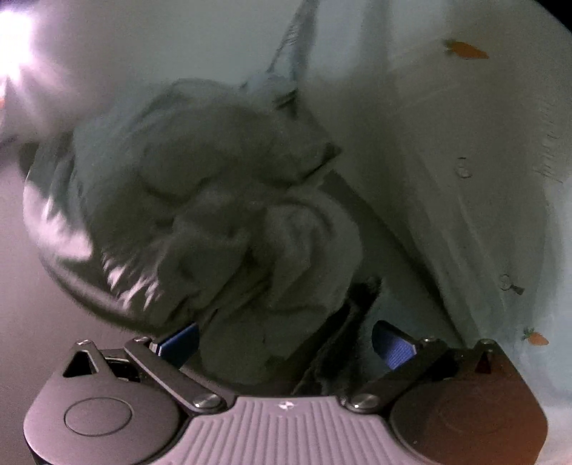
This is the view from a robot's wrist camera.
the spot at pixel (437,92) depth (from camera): 28.8 centimetres
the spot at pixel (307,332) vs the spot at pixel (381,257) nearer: the spot at pixel (307,332)
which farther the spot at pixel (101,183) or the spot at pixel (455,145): the spot at pixel (455,145)
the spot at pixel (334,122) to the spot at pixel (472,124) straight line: 23.0 centimetres
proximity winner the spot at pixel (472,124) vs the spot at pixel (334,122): the spot at pixel (472,124)
